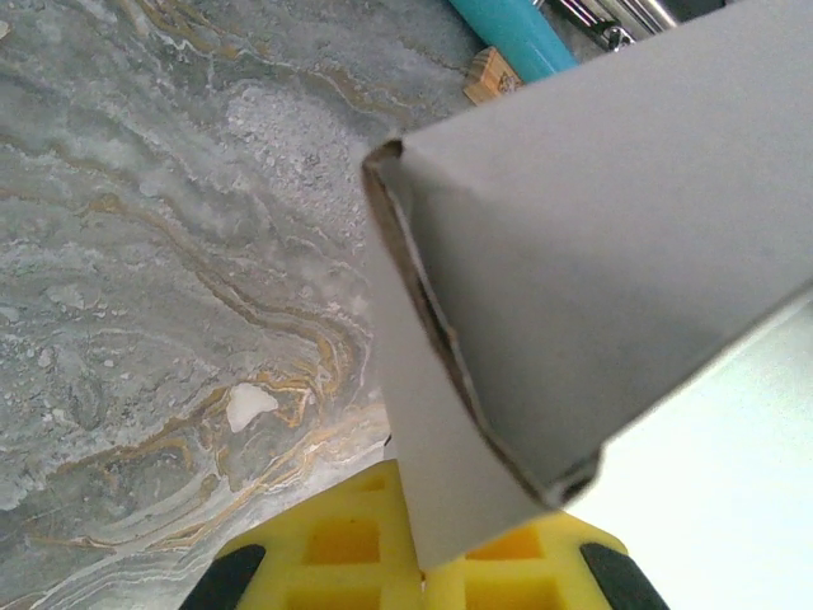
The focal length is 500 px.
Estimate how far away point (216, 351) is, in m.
0.195
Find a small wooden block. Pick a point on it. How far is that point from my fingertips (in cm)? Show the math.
Where the fingertips would meet: pixel (419, 493), depth ≈ 9.3 cm
Small wooden block: pixel (492, 79), depth ≈ 28.4 cm
Ahead = object depth − fingertip depth = 28.4 − 9.3 = 19.1 cm
Right of the fingertips ≈ 4.4 cm
Down from the fingertips ≈ -16.5 cm
Total distance = √(ahead² + right² + down²) = √(19.1² + 4.4² + (-16.5)²) = 25.6 cm
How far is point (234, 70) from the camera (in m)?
0.201
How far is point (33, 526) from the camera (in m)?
0.157
